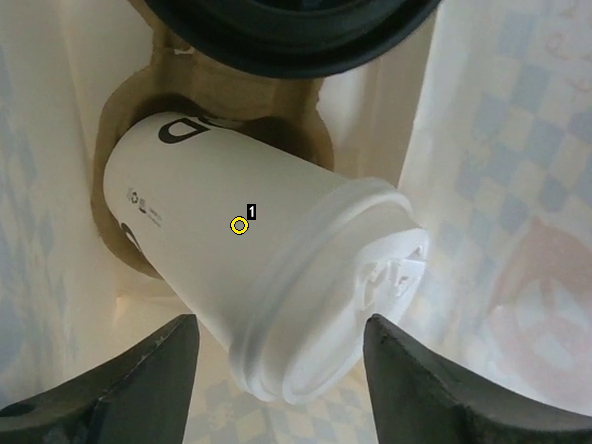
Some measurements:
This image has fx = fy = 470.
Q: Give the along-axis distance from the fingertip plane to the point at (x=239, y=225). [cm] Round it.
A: 3
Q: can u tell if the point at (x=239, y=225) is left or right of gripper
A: left
